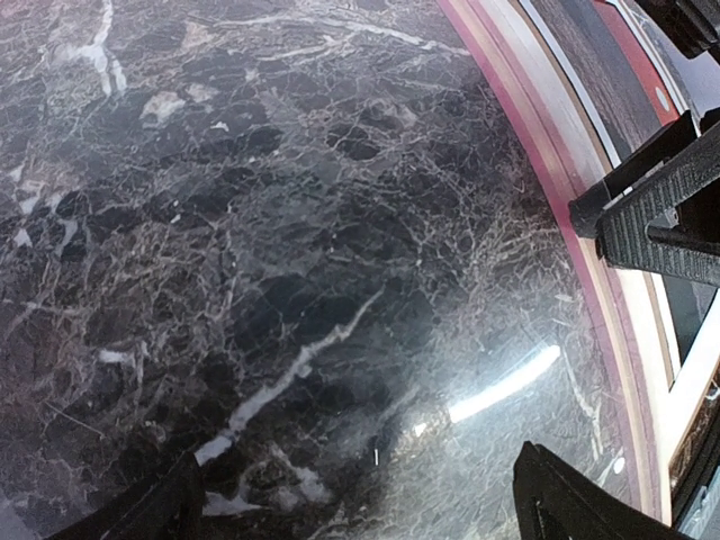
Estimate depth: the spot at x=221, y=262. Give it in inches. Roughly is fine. 4 inches
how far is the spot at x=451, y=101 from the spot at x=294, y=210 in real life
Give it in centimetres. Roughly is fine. 9 centimetres
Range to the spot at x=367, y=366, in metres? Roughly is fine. 0.12 metres
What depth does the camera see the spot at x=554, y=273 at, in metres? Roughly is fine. 0.16 metres
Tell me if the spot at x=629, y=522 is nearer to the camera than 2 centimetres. No
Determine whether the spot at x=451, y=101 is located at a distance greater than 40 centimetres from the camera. No
